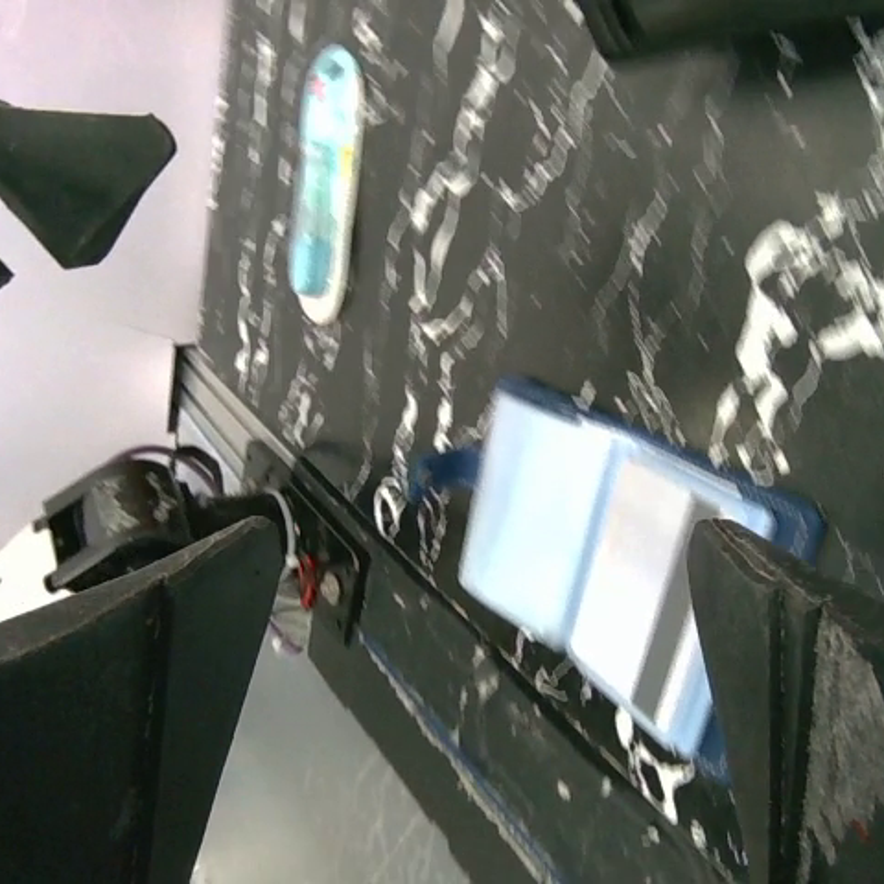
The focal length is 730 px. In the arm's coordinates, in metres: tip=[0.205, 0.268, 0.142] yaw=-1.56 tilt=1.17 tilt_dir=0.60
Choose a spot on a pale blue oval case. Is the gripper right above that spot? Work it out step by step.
Pale blue oval case: at (330, 109)
Spot straight below the gripper: (801, 500)
Error right in the image ≈ -0.314 m
Error up in the image ≈ 0.229 m
Image right, in the arm's axes = (cos(yaw), sin(yaw)) = (cos(-1.56), sin(-1.56)) = (0.011, -1.000)
Image up, in the arm's axes = (-sin(yaw), cos(yaw)) = (1.000, 0.011)
Move = error right × image right + error up × image up = -0.314 × (0.011, -1.000) + 0.229 × (1.000, 0.011) = (0.226, 0.317) m
Goal = tip + move = (0.205, 0.268) + (0.226, 0.317) = (0.431, 0.585) m
Length of the move = √(0.226² + 0.317²) = 0.389 m
Lined up (within 0.02 m)? 0.389 ≥ 0.02, so no
